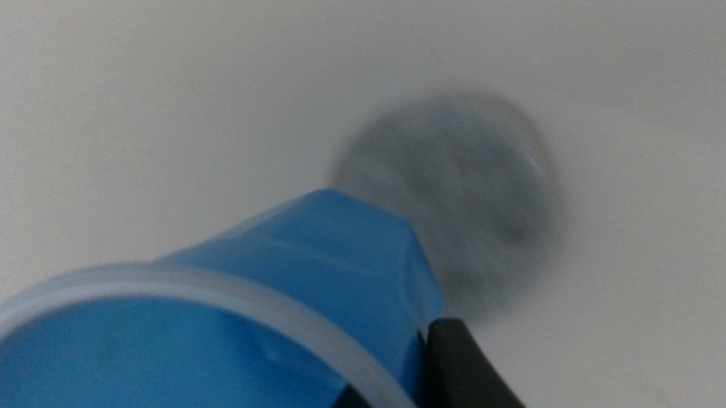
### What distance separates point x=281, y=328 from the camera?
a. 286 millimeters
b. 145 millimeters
b.

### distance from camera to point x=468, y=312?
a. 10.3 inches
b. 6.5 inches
a.

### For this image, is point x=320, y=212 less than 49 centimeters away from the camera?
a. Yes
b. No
a.

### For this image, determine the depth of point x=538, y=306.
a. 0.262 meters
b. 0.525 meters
a.

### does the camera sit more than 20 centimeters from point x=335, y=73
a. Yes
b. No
a.

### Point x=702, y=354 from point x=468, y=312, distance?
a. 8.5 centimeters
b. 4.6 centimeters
a.

